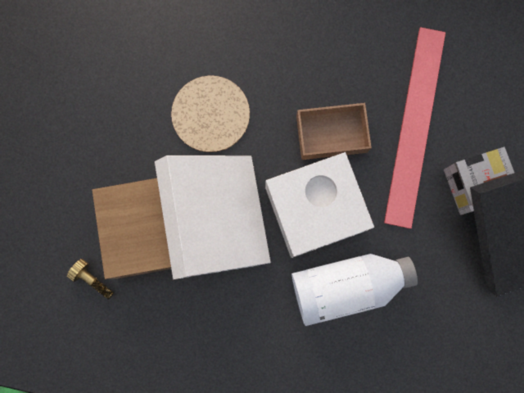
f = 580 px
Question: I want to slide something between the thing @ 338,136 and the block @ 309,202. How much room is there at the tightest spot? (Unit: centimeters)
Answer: 0.6 centimeters

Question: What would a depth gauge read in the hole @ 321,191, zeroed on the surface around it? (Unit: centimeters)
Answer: 1.1 centimeters

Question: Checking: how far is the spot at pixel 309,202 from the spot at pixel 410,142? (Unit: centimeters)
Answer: 14.4 centimeters

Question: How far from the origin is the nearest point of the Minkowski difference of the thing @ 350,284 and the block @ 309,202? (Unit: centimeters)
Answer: 1.6 centimeters

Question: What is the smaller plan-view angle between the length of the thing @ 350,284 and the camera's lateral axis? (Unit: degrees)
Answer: 14°

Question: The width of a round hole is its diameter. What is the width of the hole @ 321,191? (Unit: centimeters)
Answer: 3.2 centimeters

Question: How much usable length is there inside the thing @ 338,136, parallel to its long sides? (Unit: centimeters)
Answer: 6.9 centimeters

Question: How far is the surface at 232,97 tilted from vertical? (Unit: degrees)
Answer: 90°

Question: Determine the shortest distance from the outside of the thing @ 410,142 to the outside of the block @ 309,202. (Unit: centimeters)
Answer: 2.2 centimeters

